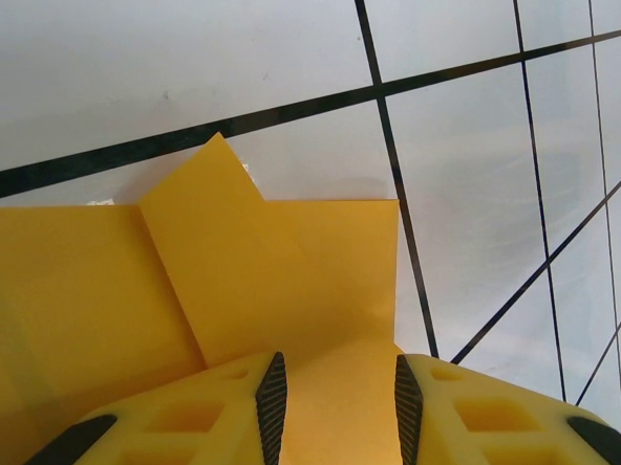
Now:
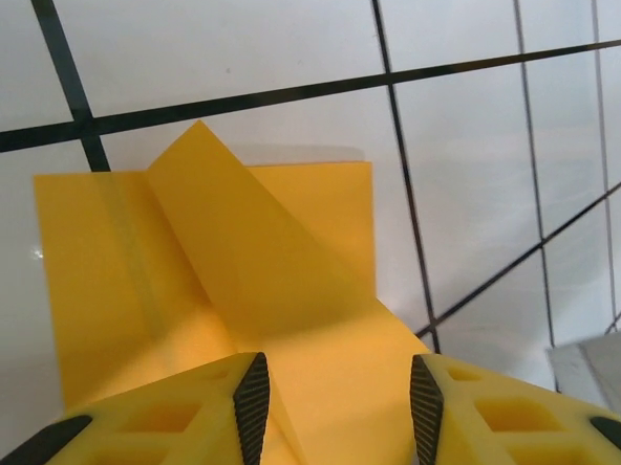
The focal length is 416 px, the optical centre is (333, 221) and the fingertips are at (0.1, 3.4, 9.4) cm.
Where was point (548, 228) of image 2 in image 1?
[553, 244]
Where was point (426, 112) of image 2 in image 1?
[422, 128]
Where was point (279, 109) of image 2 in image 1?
[253, 138]
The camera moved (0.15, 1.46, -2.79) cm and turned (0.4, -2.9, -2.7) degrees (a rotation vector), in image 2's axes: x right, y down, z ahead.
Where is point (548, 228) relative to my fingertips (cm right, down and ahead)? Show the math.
In image 1: (553, 244)
Lens distortion: small
Without the rotation = (553, 244) rotated by (-0.4, 2.9, 2.7) degrees = (579, 259)
Shift in x = 579 - 548 = 31 px
Pixels from centre = 579 - 333 = 246 px
Depth = (focal length * move right - pixels from centre * move ahead) / shift = (416 * 0.15 - 246 * (-2.79)) / 31 = (62.4 - (-686.34)) / 31 = 748.74 / 31 = 24.2 cm
Right of the camera = (x - centre x) * depth / focal length = (548 - 333) * 24.2 / 416 = 12.5 cm
Down from the camera = (y - centre y) * depth / focal length = (228 - 221) * 24.2 / 416 = 0.4 cm
Offset = (right, down, depth) - fingertips = (12.5, 0.4, 24.2) - (0.1, 3.4, 9.4) = (12.4, -3.0, 14.8) cm
If I closed now, would that point be between the fingertips? no
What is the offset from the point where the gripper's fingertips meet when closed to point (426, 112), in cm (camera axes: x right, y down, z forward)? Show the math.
In image 1: (422, 128)
Lens distortion: small
Without the rotation = (422, 128) rotated by (-0.4, 2.9, 2.7) degrees = (448, 135)
Shift in y = 135 - 112 = 23 px
Pixels from centre = 135 - 221 = -86 px
Depth = (focal length * move down - pixels from centre * move ahead) / shift = (416 * 1.46 - (-86) * (-2.79)) / 23 = (607.36 - 239.94) / 23 = 367.42 / 23 = 16.0 cm
Right of the camera = (x - centre x) * depth / focal length = (426 - 333) * 16.0 / 416 = 3.6 cm
Down from the camera = (y - centre y) * depth / focal length = (112 - 221) * 16.0 / 416 = -4.2 cm
Offset = (right, down, depth) - fingertips = (3.6, -4.2, 16.0) - (0.1, 3.4, 9.4) = (3.5, -7.6, 6.6) cm
If I closed now, would that point be between the fingertips? no
